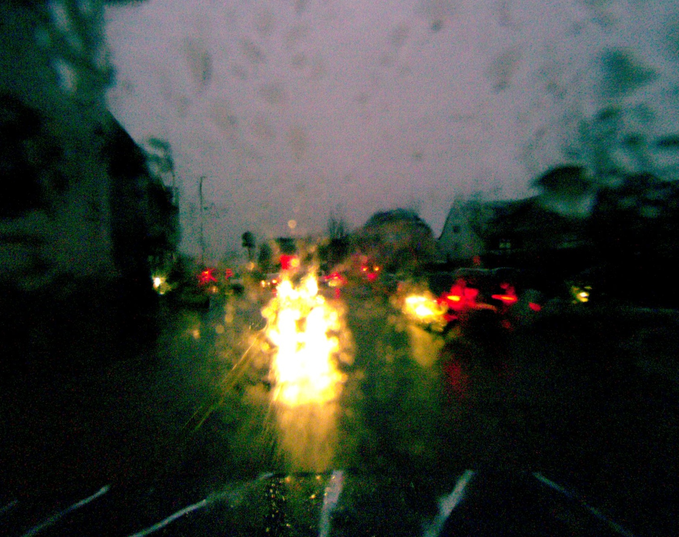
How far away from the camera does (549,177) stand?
9859 mm

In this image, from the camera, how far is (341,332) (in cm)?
1097

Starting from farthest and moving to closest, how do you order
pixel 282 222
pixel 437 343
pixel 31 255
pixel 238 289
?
pixel 282 222 > pixel 238 289 > pixel 437 343 > pixel 31 255

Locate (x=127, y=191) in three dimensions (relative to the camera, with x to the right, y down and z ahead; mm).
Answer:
(-9223, -3330, 17033)

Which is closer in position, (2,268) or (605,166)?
(2,268)

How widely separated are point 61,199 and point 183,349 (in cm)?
400

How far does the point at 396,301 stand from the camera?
22.5 m

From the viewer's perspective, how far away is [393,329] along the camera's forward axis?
11102mm

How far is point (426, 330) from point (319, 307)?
876 centimetres

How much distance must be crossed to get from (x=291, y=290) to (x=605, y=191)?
13.5 m

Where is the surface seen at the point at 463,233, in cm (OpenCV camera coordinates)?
(2064, -569, 6437)

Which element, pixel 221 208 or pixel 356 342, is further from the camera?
pixel 221 208

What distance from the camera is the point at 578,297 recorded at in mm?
15860

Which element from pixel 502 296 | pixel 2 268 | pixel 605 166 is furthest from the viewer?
pixel 605 166

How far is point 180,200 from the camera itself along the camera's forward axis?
42681 mm

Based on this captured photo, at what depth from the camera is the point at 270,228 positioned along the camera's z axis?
51.6 m

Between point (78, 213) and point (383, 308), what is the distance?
13.6 m

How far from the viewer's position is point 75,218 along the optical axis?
578 centimetres

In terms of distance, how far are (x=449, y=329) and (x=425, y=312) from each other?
216 cm

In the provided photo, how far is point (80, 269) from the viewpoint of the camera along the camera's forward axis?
5.84 meters

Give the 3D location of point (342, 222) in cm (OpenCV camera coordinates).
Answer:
(38, -433, 3772)

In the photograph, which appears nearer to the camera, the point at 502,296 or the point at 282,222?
the point at 502,296

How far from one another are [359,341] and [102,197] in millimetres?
6096
